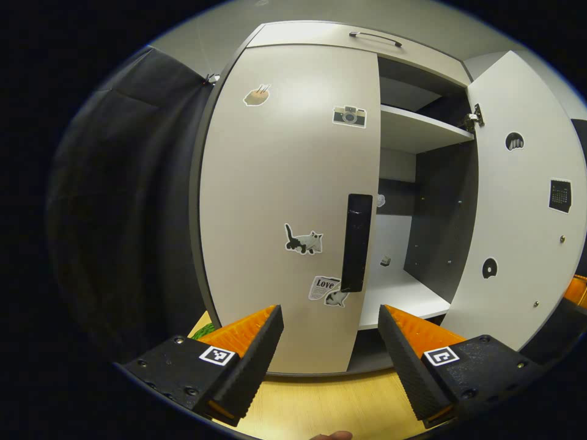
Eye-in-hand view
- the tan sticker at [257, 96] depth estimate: 21.8 cm
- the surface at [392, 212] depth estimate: 52.5 cm
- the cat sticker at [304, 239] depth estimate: 25.1 cm
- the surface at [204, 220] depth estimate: 24.8 cm
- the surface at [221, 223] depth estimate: 24.9 cm
